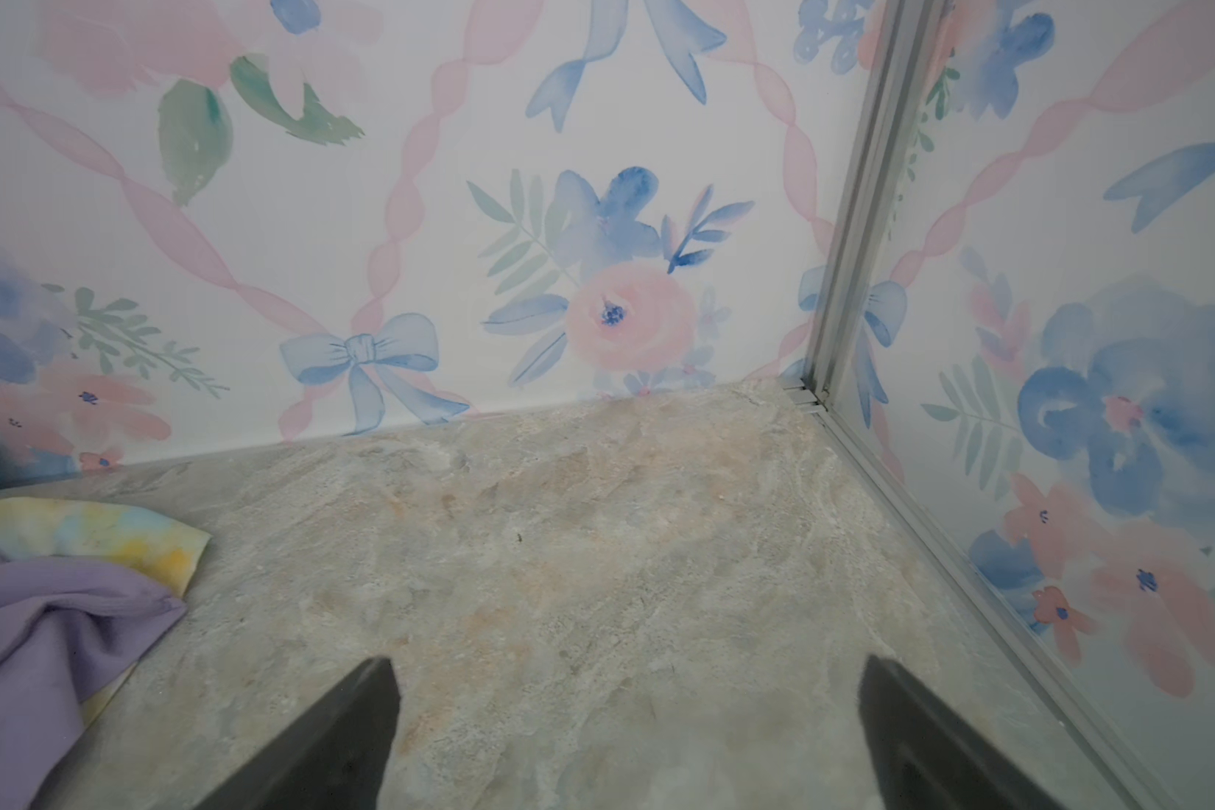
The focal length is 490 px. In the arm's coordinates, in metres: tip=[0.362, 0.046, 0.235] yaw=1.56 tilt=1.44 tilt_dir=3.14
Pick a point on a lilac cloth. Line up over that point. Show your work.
Lilac cloth: at (59, 619)
Where the gripper would land: below the image
Offset right in the image ≈ -0.365 m
Offset up in the image ≈ 0.140 m
Image right, in the arm's axes = (cos(yaw), sin(yaw)) = (cos(1.56), sin(1.56)) = (0.011, 1.000)
Image up, in the arm's axes = (-sin(yaw), cos(yaw)) = (-1.000, 0.011)
Move = offset right · image right + offset up · image up = -0.365 · (0.011, 1.000) + 0.140 · (-1.000, 0.011) = (-0.144, -0.363) m
Target = tip + move = (0.362, 0.046) + (-0.144, -0.363) = (0.218, -0.317) m
Distance to move = √((-0.144)² + (-0.363)²) = 0.391 m
Lined up before the move (within 0.02 m)? 0.391 ≥ 0.02, so no
